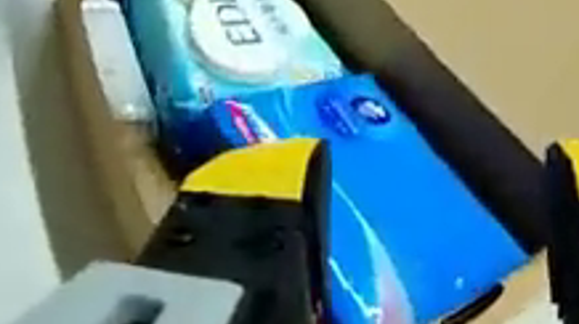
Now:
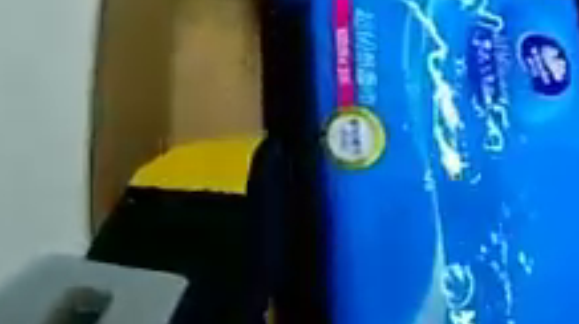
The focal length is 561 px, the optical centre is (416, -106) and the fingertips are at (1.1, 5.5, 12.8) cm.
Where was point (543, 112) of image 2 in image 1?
[382, 133]
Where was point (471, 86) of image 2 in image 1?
[332, 129]
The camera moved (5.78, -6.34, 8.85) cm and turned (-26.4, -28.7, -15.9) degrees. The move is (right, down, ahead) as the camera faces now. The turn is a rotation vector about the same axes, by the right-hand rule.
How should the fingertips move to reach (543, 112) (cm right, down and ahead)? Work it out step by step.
Same point in image 1: (382, 133)
Lens distortion: large, but it mostly cancels out here
Corrected for the turn = (382, 133) rotated by (26.4, 28.7, 15.9) degrees = (642, -111)
Parallax in y = -111 - 112 = -223 px
Pixels from centre = -111 - (-106) = -5 px
Depth = (focal length * move down - pixels from centre * move ahead) / parallax = (561 * (-6.34) - (-5) * 8.85) / (-223) = (-3556.74 - (-44.25)) / (-223) = -3512.49 / (-223) = 15.8 cm
Right of the camera: about 3.8 cm
Down from the camera: about 6.6 cm
Offset = (right, down, depth) - fingertips = (3.8, 6.6, 15.8) - (1.1, 5.5, 12.8) = (2.7, 1.1, 3.0) cm
Between the fingers? no
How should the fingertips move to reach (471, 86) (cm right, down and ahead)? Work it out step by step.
Same point in image 1: (332, 129)
Lens distortion: large, but it mostly cancels out here
Corrected for the turn = (332, 129) rotated by (26.4, 28.7, 15.9) degrees = (595, -132)
Parallax in y = -132 - 86 = -218 px
Pixels from centre = -132 - (-106) = -26 px
Depth = (focal length * move down - pixels from centre * move ahead) / parallax = (561 * (-6.34) - (-26) * 8.85) / (-218) = (-3556.74 - (-230.1)) / (-218) = -3326.64 / (-218) = 15.3 cm
Right of the camera: about 1.6 cm
Down from the camera: about 5.5 cm
Offset = (right, down, depth) - fingertips = (1.6, 5.5, 15.3) - (1.1, 5.5, 12.8) = (0.5, 0.0, 2.5) cm
Between the fingers? no
